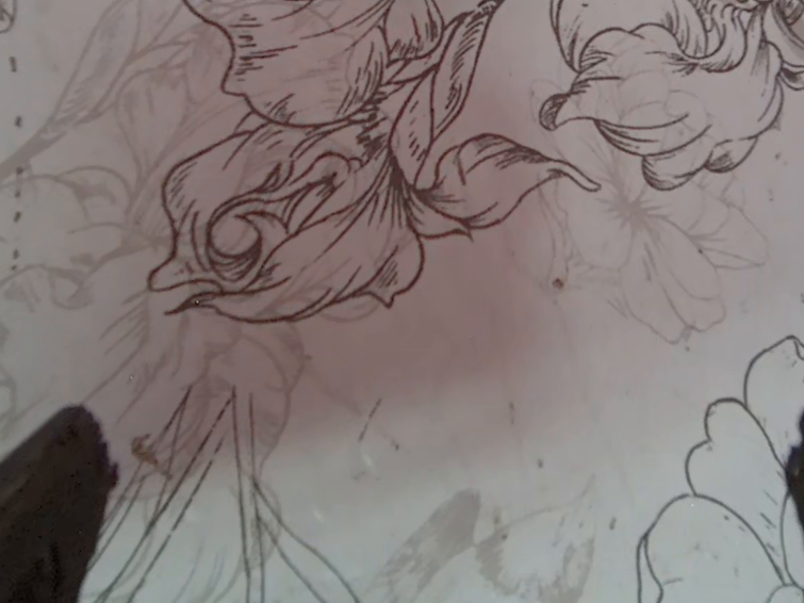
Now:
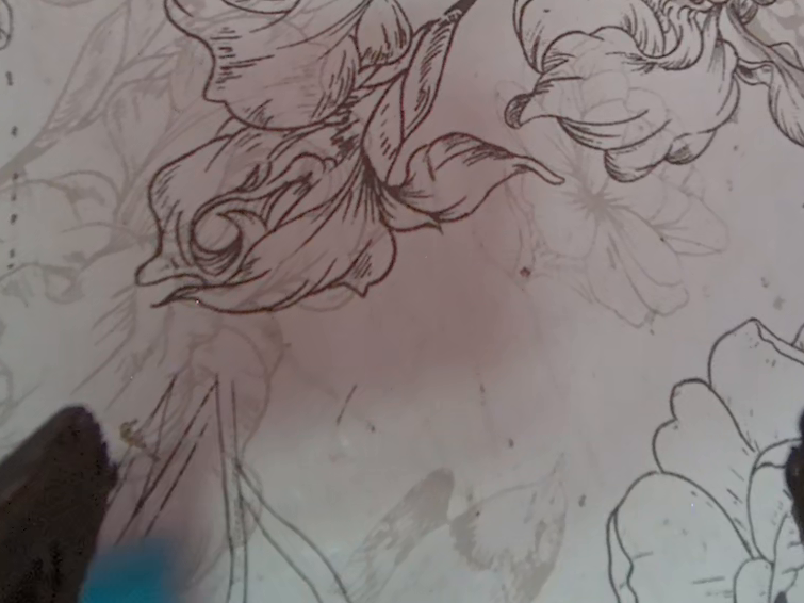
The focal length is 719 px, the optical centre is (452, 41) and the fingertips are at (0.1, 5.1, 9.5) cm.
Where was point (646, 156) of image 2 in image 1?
[686, 162]
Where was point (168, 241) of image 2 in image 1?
[183, 244]
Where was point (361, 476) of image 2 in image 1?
[384, 496]
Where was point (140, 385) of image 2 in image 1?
[152, 397]
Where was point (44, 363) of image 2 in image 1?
[50, 373]
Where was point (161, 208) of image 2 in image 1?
[176, 208]
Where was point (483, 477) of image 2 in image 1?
[511, 498]
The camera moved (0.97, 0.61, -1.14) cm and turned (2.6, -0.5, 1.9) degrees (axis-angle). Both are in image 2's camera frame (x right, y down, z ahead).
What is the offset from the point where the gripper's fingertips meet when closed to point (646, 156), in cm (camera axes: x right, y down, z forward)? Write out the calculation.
In image 1: (686, 162)
Lens distortion: small
Without the rotation = (686, 162) rotated by (-2.6, 0.5, -1.9) degrees = (699, 188)
Shift in x = 699 - 646 = 53 px
Pixels from centre = 699 - 452 = 247 px
Depth = (focal length × move right - pixels from centre × move ahead) / shift = (719 × 0.97 - 247 × (-1.14)) / 53 = (697.43 - (-281.58)) / 53 = 979.01 / 53 = 18.5 cm
Right of the camera ≈ 5.0 cm
Down from the camera ≈ 2.8 cm
Offset = (right, down, depth) - fingertips = (5.0, 2.8, 18.5) - (0.1, 5.1, 9.5) = (4.9, -2.3, 9.0) cm
If I closed now, would that point be between the fingertips? no
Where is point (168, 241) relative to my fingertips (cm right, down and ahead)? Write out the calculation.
In image 1: (183, 244)
Lens distortion: small
Without the rotation = (183, 244) rotated by (-2.6, 0.5, -1.9) degrees = (194, 288)
Shift in y = 288 - 241 = 47 px
Pixels from centre = 288 - 41 = 247 px
Depth = (focal length × move down - pixels from centre × move ahead) / shift = (719 × 0.61 - 247 × (-1.14)) / 47 = (438.59 - (-281.58)) / 47 = 720.17 / 47 = 15.3 cm
Right of the camera ≈ -6.0 cm
Down from the camera ≈ 4.0 cm
Offset = (right, down, depth) - fingertips = (-6.0, 4.0, 15.3) - (0.1, 5.1, 9.5) = (-6.1, -1.1, 5.8) cm
If I closed now, would that point be between the fingertips? no
